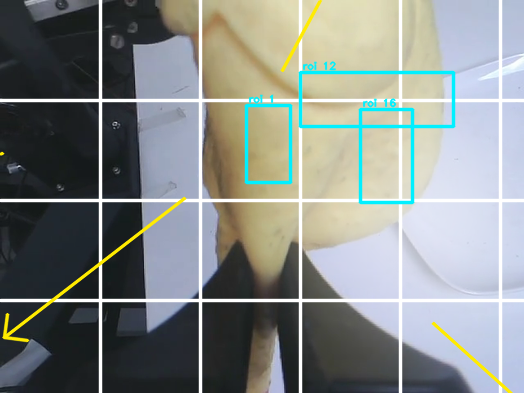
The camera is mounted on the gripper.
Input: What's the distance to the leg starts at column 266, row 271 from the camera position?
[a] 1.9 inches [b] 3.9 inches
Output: b
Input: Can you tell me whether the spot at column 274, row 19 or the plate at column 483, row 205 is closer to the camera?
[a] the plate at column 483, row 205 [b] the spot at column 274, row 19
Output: b
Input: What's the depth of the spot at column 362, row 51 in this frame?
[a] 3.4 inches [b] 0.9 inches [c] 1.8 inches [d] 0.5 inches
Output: a
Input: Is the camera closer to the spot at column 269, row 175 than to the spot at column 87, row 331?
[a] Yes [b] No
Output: a
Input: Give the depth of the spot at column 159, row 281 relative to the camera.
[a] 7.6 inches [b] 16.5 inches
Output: b
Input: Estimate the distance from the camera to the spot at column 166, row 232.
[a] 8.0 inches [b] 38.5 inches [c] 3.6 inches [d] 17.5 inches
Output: d
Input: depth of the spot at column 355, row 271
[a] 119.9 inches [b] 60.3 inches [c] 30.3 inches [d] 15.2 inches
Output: d
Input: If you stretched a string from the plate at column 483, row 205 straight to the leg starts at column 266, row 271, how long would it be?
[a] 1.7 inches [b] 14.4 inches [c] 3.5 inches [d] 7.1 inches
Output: b
